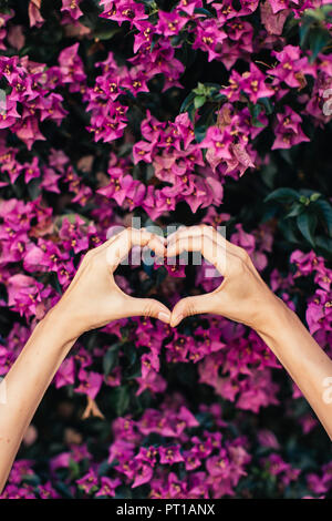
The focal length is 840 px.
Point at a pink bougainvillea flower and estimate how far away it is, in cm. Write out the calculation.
Position in the image: (288, 130)
Opposite edges: (287, 147), (290, 108)
Apparent span = √((290 − 287)² + (147 − 108)²) = 39 px
Actual span ≈ 5.0 cm
Distance = focal length × actual span / apparent span = 840 × 5.0 / 39 = 107.7 cm
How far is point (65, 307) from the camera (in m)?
0.97
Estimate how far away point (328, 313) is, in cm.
106.0
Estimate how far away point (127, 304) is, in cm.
95.6
